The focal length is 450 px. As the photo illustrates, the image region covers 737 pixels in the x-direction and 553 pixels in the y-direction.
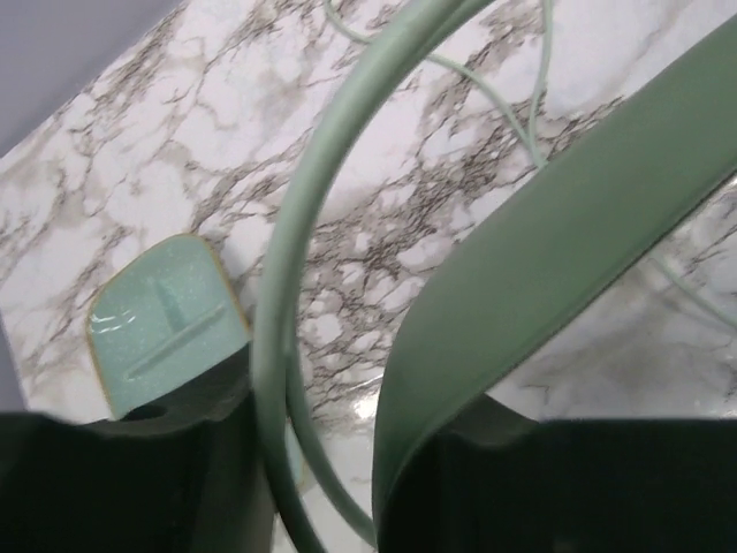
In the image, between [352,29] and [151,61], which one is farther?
[151,61]

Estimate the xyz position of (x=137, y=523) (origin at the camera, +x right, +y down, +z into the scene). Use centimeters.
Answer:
(-1.6, 1.6, 3.0)

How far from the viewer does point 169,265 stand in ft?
1.19

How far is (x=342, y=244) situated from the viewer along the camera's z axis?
1.107ft

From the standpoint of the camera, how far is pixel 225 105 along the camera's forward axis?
38.9cm

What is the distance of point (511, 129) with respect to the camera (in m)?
0.31

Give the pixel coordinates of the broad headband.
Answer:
(553, 254)

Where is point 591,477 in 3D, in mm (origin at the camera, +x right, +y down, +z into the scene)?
(16, 15, 33)

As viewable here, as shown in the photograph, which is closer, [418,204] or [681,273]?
[681,273]

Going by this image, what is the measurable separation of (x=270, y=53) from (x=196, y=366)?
26.8 cm

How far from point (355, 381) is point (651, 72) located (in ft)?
0.93

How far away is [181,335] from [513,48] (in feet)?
1.07

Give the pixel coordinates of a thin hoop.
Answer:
(288, 254)

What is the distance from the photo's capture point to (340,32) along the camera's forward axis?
36.4 cm

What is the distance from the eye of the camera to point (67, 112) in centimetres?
44.9

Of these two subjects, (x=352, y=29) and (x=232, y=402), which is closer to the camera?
(x=232, y=402)

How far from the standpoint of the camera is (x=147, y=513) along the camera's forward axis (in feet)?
0.10

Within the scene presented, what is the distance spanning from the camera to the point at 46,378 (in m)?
0.41

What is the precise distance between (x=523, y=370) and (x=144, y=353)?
0.29 metres
